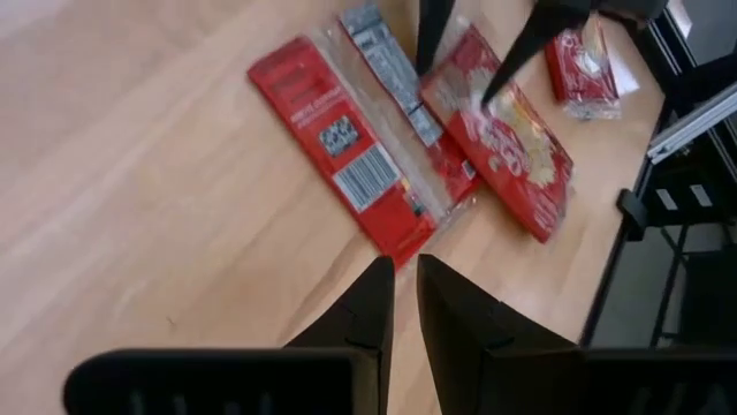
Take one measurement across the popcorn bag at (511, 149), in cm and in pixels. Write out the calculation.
Actual span ≈ 16.9 cm
Opposite edges: (445, 57), (561, 218)
Apparent span = sqrt((561 - 445)^2 + (218 - 57)^2) = 198 px
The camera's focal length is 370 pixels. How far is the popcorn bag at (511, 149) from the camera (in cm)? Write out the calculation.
Distance = focal length * actual span / apparent span = 370 * 16.9 / 198 = 31.6 cm
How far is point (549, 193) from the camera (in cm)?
31.1
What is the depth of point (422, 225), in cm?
24.7
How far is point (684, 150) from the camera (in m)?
0.510
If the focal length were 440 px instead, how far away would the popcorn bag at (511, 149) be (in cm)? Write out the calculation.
Distance = focal length * actual span / apparent span = 440 * 16.9 / 198 = 37.6 cm
